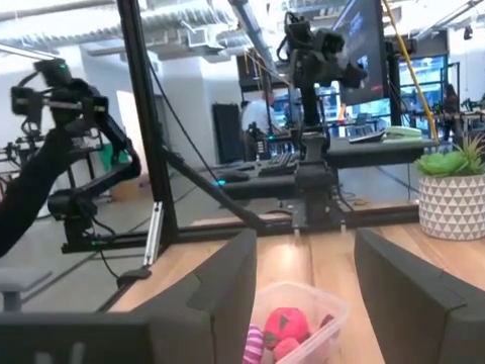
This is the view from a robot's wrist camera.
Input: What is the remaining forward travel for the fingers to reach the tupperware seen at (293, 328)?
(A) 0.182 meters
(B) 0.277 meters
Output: A
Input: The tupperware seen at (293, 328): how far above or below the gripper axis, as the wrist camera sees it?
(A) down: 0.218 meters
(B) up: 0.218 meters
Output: A
